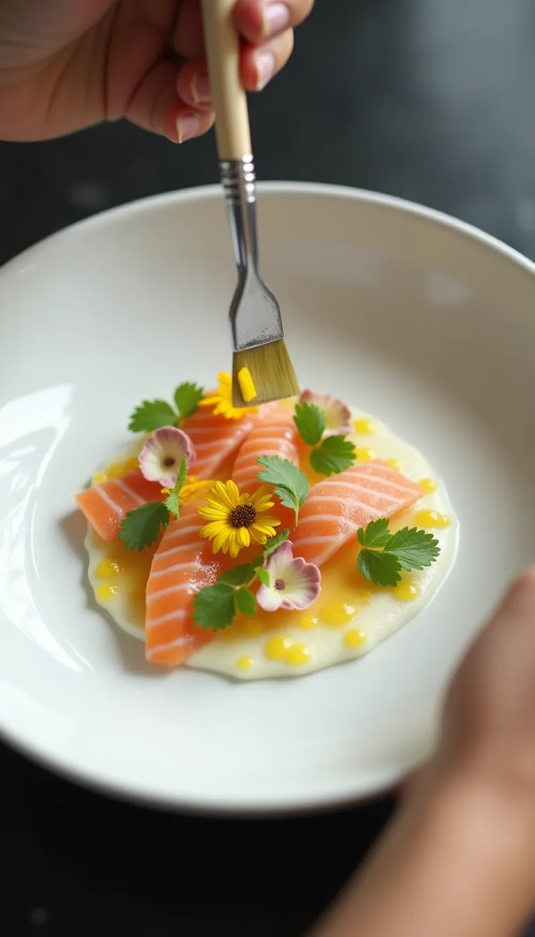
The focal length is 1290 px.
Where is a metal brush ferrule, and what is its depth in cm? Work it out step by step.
Pixel: (242, 210)
Endpoints: (237, 160), (246, 275)
Apparent span = sqrt((246 - 237)^2 + (275 - 160)^2) = 115 px
Physical span ≈ 4.0 cm
Distance from the camera = focal length * physical span / apparent span = 1290 * 4.0 / 115 = 44.9 cm
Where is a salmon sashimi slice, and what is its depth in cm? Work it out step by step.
Pixel: (179, 590)
Endpoints: (166, 665), (194, 504)
Apparent span = sqrt((194 - 166)^2 + (665 - 504)^2) = 163 px
Physical span ≈ 5.9 cm
Distance from the camera = focal length * physical span / apparent span = 1290 * 5.9 / 163 = 46.7 cm
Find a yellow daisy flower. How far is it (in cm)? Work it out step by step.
Pixel: (237, 517)
Endpoints: (201, 516), (277, 517)
Apparent span = sqrt((277 - 201)^2 + (517 - 516)^2) = 76 px
Physical span ≈ 2.8 cm
Distance from the camera = focal length * physical span / apparent span = 1290 * 2.8 / 76 = 47.5 cm
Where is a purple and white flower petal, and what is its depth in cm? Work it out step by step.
Pixel: (288, 581)
Endpoints: (276, 611), (290, 542)
Apparent span = sqrt((290 - 276)^2 + (611 - 542)^2) = 70 px
Physical span ≈ 2.5 cm
Distance from the camera = focal length * physical span / apparent span = 1290 * 2.5 / 70 = 46.1 cm
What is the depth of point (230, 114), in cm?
43.9
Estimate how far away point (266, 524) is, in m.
0.472
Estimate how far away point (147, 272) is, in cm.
57.5
